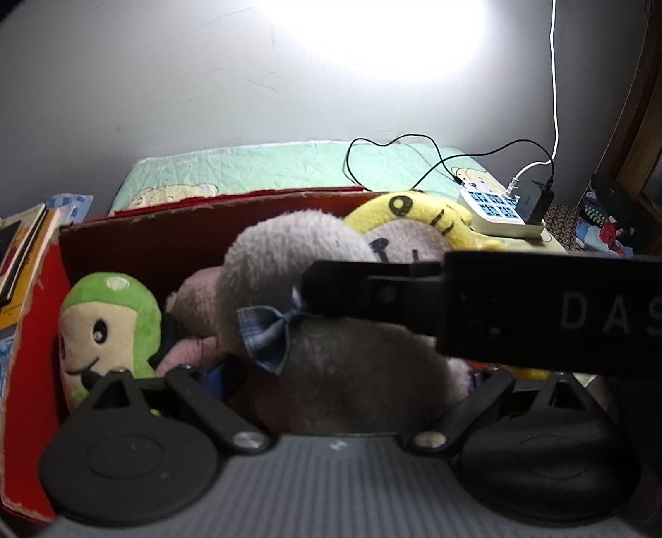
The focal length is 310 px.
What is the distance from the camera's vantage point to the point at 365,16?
42.2cm

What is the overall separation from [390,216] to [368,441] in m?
0.14

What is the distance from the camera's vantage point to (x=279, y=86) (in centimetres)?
48.4

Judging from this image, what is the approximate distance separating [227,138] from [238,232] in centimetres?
41.9

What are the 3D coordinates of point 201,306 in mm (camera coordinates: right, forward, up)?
(-80, 163, -18)

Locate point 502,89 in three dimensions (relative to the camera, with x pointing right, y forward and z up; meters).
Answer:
(0.423, 0.618, 0.487)

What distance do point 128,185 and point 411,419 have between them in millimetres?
531

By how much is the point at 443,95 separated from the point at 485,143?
0.22 meters

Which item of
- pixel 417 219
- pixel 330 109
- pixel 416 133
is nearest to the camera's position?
pixel 417 219

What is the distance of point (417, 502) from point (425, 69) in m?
0.71

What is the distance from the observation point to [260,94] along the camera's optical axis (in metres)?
0.48

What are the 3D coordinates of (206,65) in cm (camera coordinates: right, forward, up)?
(-23.4, 40.5, 36.4)

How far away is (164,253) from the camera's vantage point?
0.19 meters

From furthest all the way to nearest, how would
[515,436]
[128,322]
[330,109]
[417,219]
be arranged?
1. [330,109]
2. [417,219]
3. [128,322]
4. [515,436]

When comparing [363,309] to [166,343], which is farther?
[166,343]

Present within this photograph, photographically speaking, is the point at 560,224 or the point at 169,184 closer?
the point at 169,184

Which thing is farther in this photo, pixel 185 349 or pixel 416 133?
pixel 416 133

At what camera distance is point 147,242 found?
7.12 inches

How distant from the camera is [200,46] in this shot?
1.229 ft

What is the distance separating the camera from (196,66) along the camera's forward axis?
39.8 centimetres

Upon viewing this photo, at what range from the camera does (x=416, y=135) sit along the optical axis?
658 mm

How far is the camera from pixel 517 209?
0.46 meters
